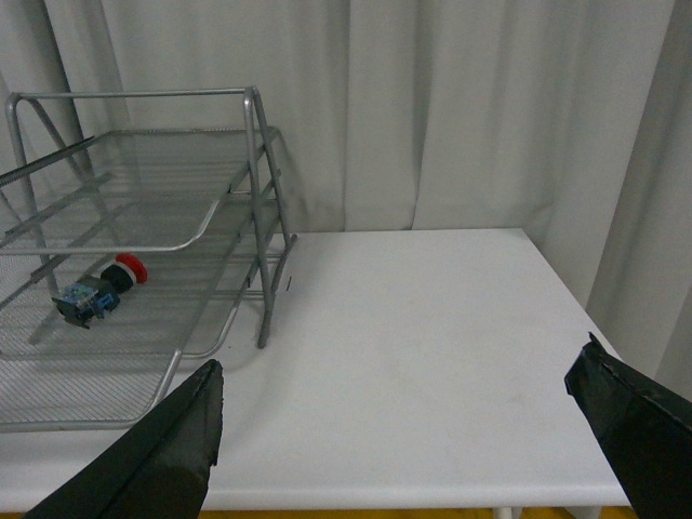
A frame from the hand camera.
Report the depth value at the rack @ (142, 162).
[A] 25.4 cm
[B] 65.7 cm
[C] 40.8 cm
B
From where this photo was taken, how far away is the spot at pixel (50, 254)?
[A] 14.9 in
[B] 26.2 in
A
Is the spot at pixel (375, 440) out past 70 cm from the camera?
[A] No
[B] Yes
A
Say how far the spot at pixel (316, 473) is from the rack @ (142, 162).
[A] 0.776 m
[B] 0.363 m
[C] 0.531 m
C
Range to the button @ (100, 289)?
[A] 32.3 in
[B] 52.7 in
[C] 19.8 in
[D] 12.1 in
C
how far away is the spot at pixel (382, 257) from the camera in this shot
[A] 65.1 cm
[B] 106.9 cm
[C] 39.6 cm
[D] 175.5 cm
A
